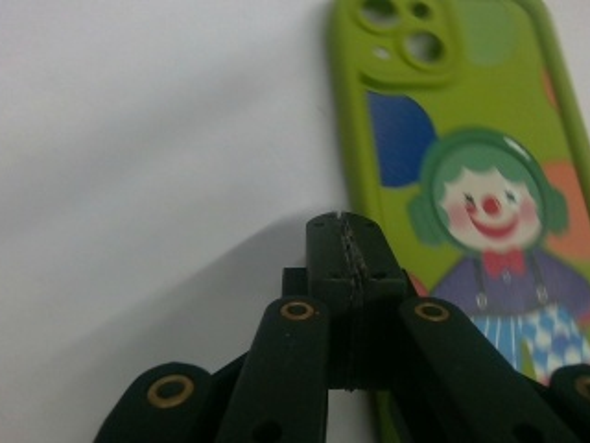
Q: Is the surface at column 273, row 111 more in the foreground than the surface at column 395, row 318? Answer yes or no.
A: no
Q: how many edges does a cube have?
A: 12
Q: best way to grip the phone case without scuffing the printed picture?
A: by its side edges
Q: How far does the case at column 493, row 205 lie from the point of view of this shot? Measure in centimeters.
A: 12.0 cm.
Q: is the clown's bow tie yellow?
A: No, the clown's bow tie is red.
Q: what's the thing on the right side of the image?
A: a phone case
